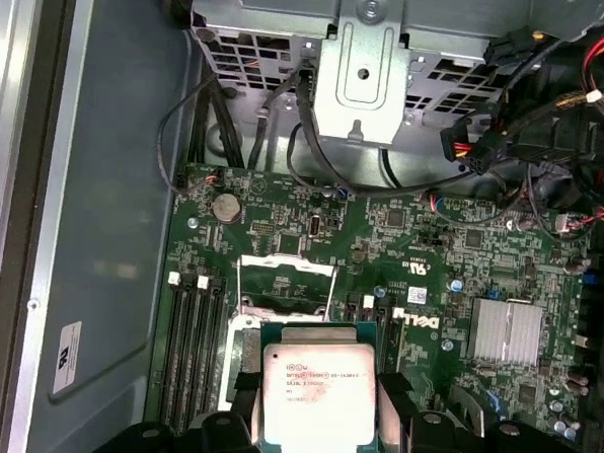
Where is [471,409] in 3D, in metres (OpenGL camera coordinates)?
(0.099, -0.107, -0.233)

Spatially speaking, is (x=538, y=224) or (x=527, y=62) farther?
(x=538, y=224)

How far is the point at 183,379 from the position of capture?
286 millimetres

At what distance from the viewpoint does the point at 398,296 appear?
11.47 inches

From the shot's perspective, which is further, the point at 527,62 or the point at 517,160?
the point at 517,160

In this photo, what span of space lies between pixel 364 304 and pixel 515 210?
13.0cm

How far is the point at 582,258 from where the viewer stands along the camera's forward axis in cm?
28.4

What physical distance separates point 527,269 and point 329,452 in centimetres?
21.6

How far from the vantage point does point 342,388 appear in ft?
0.483

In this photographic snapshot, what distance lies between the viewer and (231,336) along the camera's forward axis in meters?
0.288

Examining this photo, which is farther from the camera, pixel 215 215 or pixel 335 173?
pixel 215 215

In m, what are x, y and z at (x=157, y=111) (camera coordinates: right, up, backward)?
(-0.090, 0.071, -0.247)

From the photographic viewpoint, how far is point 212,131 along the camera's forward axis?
0.312 m

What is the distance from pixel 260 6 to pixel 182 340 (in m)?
0.222

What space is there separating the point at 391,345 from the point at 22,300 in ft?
0.748

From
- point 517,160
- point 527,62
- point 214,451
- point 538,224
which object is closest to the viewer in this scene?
point 214,451

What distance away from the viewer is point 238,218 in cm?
29.4

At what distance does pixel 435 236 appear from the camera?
0.960 ft

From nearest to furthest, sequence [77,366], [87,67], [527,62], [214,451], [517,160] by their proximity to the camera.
[214,451]
[87,67]
[77,366]
[527,62]
[517,160]

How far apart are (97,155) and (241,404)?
0.408 ft

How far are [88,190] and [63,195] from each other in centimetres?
2.7

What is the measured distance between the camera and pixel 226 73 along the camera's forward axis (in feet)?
0.922

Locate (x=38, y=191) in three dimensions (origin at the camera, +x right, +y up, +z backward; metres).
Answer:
(-0.097, 0.013, -0.144)
